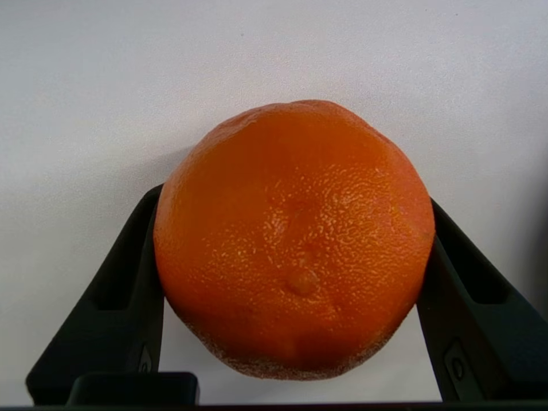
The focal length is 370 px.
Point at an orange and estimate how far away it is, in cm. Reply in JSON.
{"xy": [295, 220], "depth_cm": 7.1}
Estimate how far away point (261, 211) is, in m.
0.071
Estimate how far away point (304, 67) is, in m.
0.140
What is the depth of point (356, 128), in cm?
8.1
